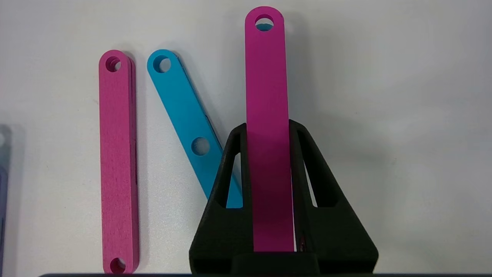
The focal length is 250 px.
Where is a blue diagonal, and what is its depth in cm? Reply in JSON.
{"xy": [184, 115], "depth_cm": 13.6}
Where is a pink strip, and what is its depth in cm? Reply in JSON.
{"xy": [267, 96], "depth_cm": 11.9}
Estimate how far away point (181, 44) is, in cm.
14.4
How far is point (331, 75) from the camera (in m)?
0.14
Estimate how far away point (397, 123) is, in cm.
13.1
